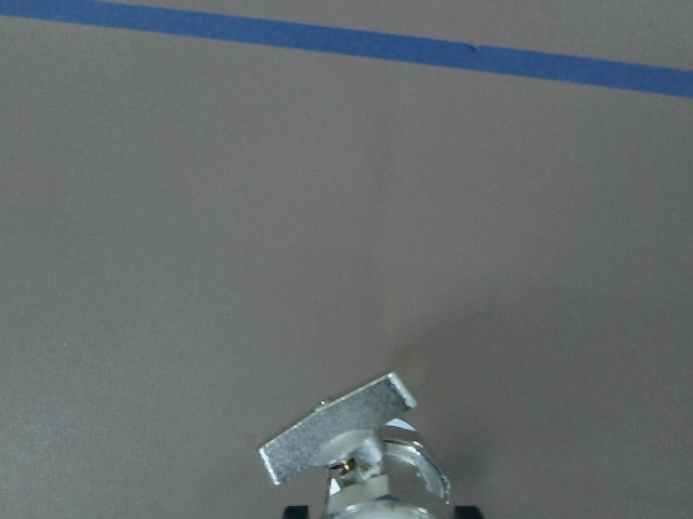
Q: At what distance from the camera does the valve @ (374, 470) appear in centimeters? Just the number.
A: 14.3
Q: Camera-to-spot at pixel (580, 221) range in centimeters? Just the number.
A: 19.6
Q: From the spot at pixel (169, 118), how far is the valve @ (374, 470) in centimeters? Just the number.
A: 15.7
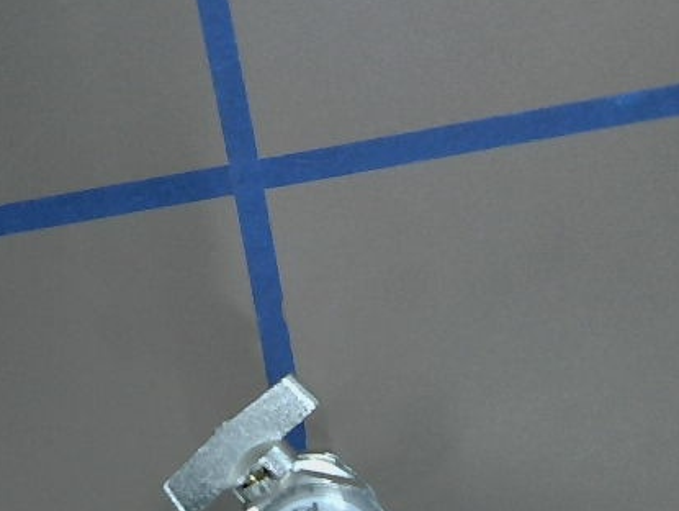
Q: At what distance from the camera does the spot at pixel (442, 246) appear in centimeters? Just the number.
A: 25.1
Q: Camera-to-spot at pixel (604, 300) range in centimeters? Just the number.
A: 25.7
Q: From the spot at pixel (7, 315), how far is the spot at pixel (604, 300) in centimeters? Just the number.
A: 19.7
